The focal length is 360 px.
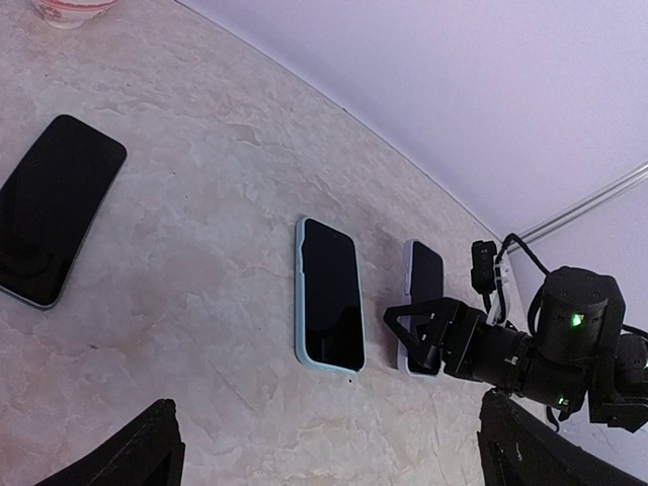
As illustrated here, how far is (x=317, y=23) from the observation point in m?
0.468

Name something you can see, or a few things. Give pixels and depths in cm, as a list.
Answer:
- bare black phone (56,208): 18.9 cm

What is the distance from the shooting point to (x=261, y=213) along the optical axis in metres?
0.333

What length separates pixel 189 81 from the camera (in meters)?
0.343

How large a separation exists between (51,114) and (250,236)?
8.11 inches

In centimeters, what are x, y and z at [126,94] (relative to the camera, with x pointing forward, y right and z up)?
(27.7, -18.5, 13.8)

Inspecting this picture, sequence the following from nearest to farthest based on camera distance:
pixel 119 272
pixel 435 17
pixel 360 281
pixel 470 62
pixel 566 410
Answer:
pixel 119 272, pixel 566 410, pixel 360 281, pixel 435 17, pixel 470 62

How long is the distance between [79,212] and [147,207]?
58mm

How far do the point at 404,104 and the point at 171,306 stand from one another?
1.722ft

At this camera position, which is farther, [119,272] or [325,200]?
[325,200]

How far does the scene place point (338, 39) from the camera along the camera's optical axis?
491mm

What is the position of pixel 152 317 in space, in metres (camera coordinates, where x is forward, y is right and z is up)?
(0.218, -0.116, -0.050)

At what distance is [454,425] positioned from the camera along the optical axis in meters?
0.391

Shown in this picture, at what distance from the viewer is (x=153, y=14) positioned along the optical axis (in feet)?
1.139

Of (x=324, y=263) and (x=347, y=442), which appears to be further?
(x=324, y=263)

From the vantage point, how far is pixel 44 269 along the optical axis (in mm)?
170

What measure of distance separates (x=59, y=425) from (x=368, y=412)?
0.848ft

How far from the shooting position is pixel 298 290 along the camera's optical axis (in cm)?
31.3
